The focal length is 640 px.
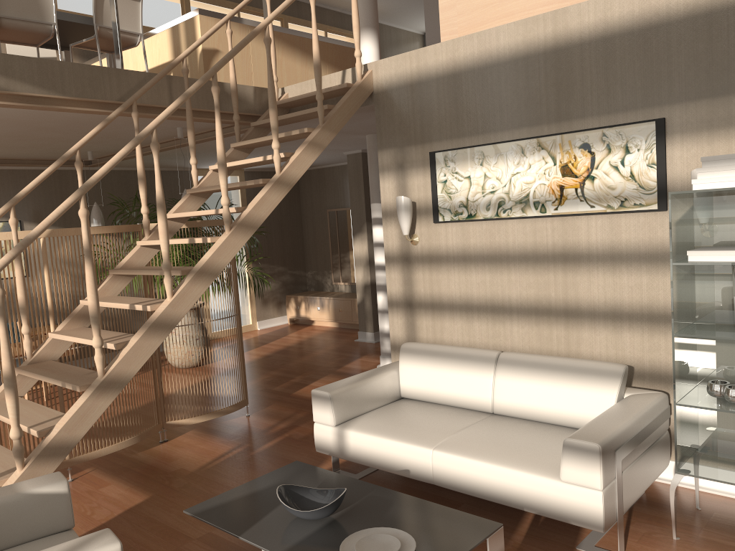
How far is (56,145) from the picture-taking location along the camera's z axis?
6.18m

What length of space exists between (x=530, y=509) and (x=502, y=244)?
1747mm

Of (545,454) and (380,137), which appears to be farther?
(380,137)

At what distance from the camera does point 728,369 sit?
304cm

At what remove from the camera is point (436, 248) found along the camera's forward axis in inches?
175

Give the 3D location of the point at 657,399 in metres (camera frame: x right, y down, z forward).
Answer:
(1.45, 0.62, 3.20)

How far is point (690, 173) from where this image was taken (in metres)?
3.21

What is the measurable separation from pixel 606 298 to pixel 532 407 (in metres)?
0.78

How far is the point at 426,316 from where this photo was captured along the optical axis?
4573 millimetres

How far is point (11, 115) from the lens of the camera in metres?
4.57

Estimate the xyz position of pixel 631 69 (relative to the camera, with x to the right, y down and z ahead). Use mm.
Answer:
(1432, -1114, 3447)

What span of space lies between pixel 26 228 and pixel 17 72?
3.79 metres

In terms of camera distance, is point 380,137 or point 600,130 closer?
point 600,130

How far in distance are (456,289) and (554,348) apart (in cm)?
78

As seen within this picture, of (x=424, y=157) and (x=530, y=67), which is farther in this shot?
(x=424, y=157)

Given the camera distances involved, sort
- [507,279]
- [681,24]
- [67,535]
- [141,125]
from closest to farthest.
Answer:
[67,535] → [681,24] → [507,279] → [141,125]

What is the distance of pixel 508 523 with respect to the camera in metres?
3.20

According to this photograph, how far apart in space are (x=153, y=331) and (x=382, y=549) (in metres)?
1.68

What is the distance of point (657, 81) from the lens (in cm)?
337

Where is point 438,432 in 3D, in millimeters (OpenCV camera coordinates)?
(382, 848, 3442)

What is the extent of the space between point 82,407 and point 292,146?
442cm

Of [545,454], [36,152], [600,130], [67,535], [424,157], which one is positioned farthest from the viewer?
[36,152]

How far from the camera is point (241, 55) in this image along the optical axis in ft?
20.7
